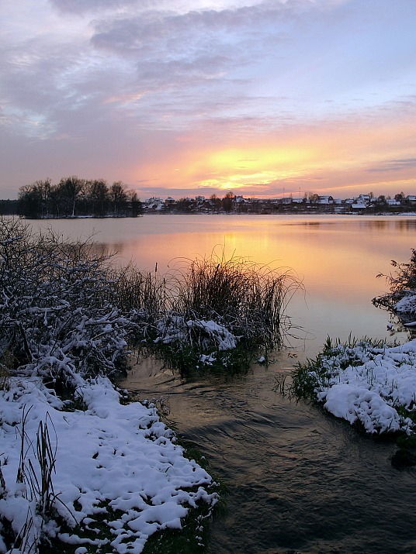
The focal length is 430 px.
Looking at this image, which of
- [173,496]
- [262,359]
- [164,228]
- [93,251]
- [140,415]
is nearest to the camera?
[173,496]

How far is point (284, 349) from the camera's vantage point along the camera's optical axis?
10.3 meters

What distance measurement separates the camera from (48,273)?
827cm

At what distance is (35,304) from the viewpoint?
7.19 metres

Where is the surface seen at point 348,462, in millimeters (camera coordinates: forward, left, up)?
(5301, -1718, -2284)

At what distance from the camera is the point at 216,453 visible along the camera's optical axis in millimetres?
5520

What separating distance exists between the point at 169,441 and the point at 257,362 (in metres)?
4.23

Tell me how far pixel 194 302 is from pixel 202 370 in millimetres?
2945

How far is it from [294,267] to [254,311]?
506 inches

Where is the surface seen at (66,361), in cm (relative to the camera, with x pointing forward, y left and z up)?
(655, 215, -128)

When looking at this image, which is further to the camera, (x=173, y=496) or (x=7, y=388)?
(x=7, y=388)

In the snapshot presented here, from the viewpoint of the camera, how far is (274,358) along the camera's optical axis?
9.56 m

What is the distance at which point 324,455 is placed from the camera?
5.44 metres

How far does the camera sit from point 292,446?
5.66 meters

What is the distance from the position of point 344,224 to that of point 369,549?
221ft

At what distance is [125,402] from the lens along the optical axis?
6.89 metres

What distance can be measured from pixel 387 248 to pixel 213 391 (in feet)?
92.5

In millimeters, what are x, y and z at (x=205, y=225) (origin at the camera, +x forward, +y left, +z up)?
(64562, 406, 7652)

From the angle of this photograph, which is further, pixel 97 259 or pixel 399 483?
pixel 97 259

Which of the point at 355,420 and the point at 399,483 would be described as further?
the point at 355,420

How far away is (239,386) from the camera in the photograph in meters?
7.83

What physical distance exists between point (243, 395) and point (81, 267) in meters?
3.72

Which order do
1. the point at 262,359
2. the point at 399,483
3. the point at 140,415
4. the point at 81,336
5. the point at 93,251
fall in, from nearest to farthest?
the point at 399,483
the point at 140,415
the point at 81,336
the point at 262,359
the point at 93,251
